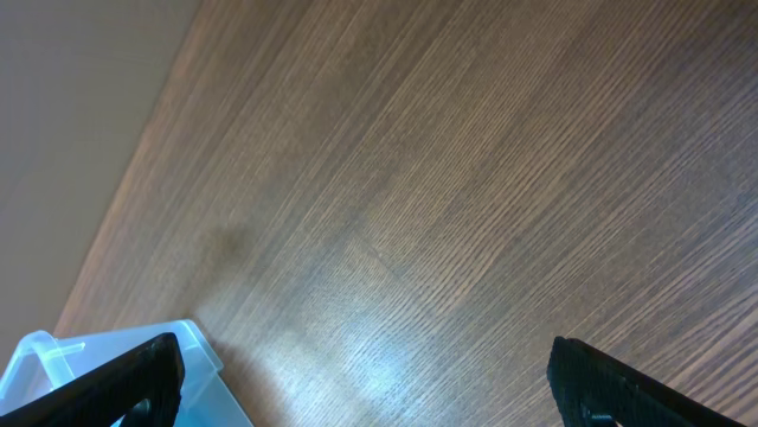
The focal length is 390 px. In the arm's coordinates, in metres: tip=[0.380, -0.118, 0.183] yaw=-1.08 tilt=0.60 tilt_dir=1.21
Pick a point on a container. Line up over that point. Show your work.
Container: at (51, 361)
Where the gripper would land: (491, 264)
Error right in the image ~ -0.298 m
Error up in the image ~ -0.073 m
Image right, in the arm's axes = (cos(yaw), sin(yaw)) = (cos(-1.08), sin(-1.08)) = (0.471, -0.882)
Image up, in the arm's axes = (-sin(yaw), cos(yaw)) = (0.882, 0.471)
Move = error right * image right + error up * image up = -0.298 * (0.471, -0.882) + (-0.073) * (0.882, 0.471) = (-0.205, 0.228) m
Target = tip + move = (0.380, -0.118) + (-0.205, 0.228) = (0.175, 0.110) m
Length of the move = sqrt((-0.205)**2 + 0.228**2) = 0.307 m
Lined up already (within 0.02 m)? 0.307 >= 0.02, so no
